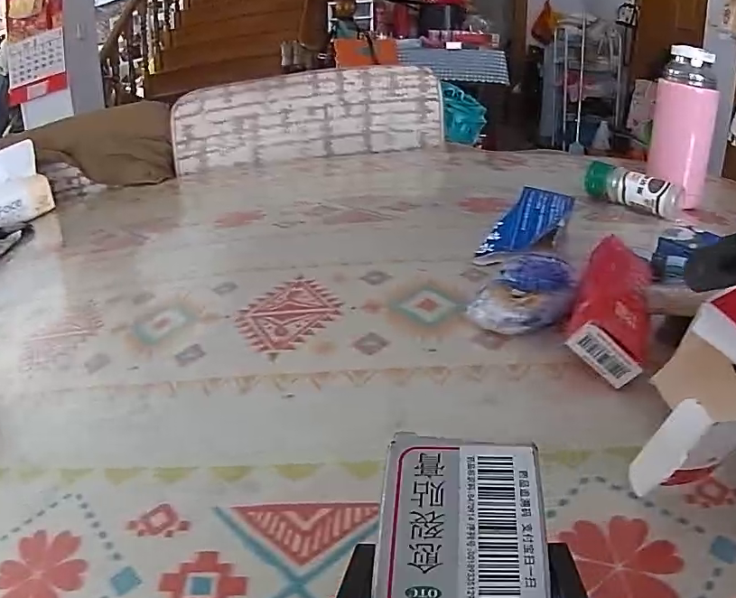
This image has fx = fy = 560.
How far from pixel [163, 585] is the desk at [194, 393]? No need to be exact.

13 centimetres.

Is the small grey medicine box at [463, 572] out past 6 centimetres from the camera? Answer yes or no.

Yes.

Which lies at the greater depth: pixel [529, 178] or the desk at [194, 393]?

Pixel [529, 178].

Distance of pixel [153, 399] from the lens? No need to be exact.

30 centimetres.

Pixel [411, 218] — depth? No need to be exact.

52 centimetres.

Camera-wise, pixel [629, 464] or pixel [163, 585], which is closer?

Pixel [163, 585].

